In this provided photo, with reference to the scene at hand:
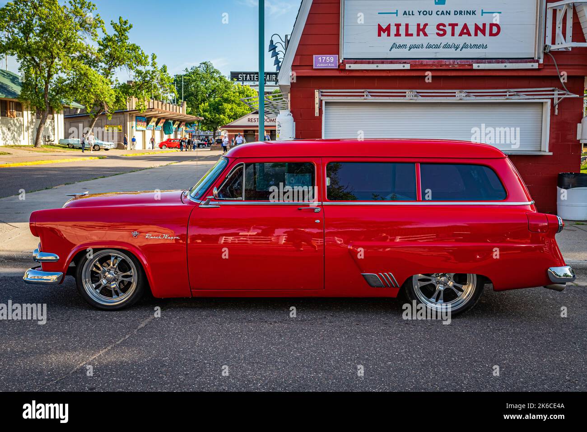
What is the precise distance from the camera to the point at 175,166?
2770 cm

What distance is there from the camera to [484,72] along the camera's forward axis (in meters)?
11.1

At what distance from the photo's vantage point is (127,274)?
5246mm

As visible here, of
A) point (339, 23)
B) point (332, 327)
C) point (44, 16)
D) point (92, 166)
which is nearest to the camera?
point (332, 327)

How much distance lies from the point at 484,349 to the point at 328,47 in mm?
8235

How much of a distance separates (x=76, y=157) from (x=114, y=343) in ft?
118

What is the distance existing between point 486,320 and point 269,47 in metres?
10.9

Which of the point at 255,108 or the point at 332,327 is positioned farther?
the point at 255,108

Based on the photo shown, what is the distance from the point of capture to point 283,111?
11.7m

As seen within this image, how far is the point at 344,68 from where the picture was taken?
11195mm

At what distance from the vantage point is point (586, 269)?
24.3 ft

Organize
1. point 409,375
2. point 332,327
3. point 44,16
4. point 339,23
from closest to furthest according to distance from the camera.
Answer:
point 409,375 → point 332,327 → point 339,23 → point 44,16

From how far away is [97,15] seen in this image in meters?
49.6

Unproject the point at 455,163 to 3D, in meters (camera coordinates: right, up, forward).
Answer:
(1.56, 0.50, 5.22)

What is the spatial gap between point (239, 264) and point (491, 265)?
2.34 meters

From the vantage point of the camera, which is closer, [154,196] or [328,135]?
[154,196]

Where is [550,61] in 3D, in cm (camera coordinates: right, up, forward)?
(518, 311, 1095)

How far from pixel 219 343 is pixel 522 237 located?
291 cm

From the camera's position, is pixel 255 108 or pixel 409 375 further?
pixel 255 108

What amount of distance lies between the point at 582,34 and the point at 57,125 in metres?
56.1

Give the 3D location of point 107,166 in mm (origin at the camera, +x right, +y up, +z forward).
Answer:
(-9795, 2576, 28516)

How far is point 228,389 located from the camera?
3.61m

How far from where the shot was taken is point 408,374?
3.88 m
